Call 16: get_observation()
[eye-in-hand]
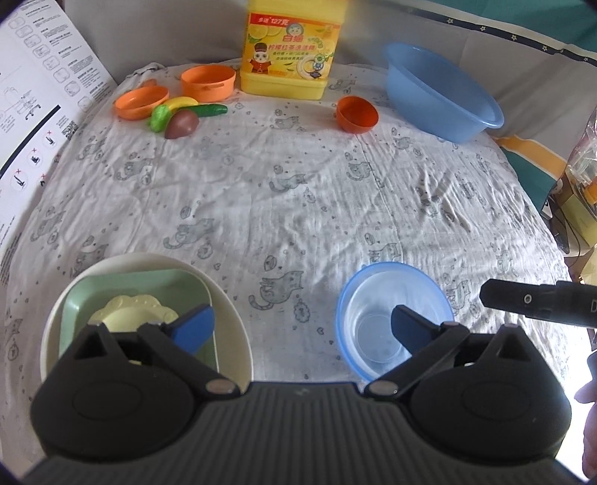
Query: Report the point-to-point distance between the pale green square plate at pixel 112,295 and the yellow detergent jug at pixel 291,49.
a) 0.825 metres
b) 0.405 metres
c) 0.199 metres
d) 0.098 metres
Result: b)
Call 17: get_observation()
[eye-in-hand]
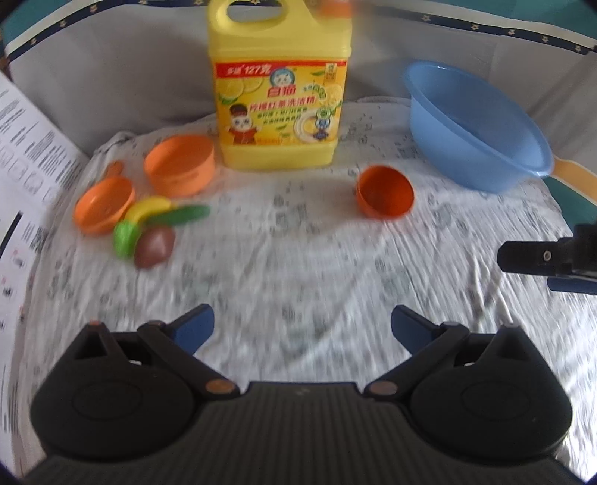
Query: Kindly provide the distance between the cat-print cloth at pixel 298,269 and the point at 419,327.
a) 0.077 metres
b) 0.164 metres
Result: b)
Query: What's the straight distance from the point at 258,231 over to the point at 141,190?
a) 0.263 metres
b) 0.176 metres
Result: b)
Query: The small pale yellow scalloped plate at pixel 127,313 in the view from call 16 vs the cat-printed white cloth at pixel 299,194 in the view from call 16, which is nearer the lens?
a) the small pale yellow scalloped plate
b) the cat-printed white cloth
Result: a)
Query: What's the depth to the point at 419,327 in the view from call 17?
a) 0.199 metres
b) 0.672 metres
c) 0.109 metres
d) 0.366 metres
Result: c)
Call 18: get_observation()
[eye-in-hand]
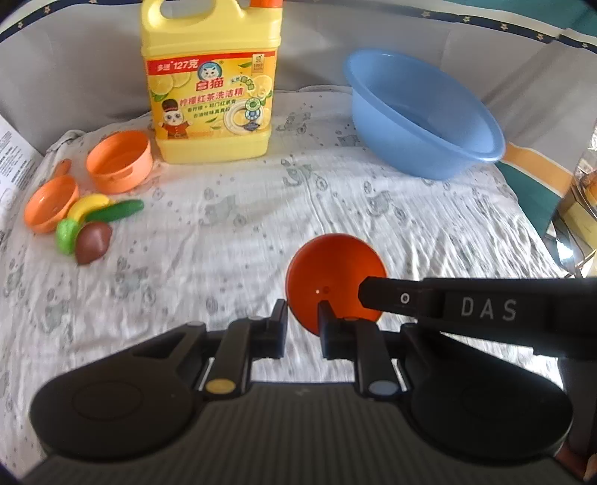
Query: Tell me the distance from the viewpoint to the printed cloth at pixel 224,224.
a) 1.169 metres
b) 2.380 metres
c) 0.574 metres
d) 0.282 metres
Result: d)
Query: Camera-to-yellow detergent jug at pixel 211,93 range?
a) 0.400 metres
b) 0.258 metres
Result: b)
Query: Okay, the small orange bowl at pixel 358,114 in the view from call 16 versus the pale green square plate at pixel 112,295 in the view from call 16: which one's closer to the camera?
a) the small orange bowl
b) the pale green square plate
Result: b)
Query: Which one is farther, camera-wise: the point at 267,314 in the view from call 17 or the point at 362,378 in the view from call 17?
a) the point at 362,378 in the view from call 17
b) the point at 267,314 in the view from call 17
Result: b)
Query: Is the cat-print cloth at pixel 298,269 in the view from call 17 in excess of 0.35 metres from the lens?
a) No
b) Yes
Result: a)
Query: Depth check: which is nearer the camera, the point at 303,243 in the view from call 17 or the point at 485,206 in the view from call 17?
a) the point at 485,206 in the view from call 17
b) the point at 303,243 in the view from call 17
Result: b)
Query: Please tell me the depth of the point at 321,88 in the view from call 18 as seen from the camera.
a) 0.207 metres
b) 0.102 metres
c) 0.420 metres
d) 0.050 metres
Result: c)
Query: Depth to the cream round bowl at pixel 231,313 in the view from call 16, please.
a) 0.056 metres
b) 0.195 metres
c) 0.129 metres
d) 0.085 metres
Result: b)
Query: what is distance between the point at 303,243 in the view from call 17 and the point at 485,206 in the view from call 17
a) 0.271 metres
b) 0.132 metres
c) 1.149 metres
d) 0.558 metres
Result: a)
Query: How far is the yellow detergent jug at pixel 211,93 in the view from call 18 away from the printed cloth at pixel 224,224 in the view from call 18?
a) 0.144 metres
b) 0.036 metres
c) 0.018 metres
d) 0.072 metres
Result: a)
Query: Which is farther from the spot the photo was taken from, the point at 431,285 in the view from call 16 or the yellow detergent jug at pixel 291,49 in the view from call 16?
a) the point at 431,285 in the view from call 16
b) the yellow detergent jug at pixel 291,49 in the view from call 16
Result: b)
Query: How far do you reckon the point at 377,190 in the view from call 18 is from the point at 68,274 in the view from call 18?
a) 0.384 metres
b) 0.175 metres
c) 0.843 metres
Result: a)
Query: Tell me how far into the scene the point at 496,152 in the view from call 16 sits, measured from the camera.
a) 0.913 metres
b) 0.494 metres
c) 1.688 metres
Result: b)
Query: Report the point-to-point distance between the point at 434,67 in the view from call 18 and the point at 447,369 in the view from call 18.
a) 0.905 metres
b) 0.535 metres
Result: b)
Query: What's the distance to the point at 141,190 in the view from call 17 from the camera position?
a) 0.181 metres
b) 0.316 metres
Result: b)
